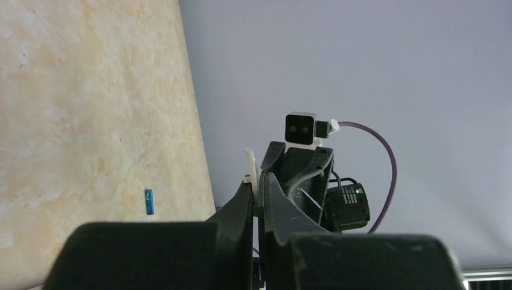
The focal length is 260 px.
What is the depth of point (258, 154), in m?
0.822
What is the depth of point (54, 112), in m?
0.285
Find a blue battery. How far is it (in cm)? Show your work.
Position in the image: (150, 208)
Edges: (148, 189), (150, 214)
Size in the image = √((150 − 148)² + (214 − 189)²) = 25 px
True size ≈ 4.3 cm
Depth = focal length × true size ÷ size in the image = 260 × 4.3 ÷ 25 = 44.7 cm
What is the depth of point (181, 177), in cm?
58.9
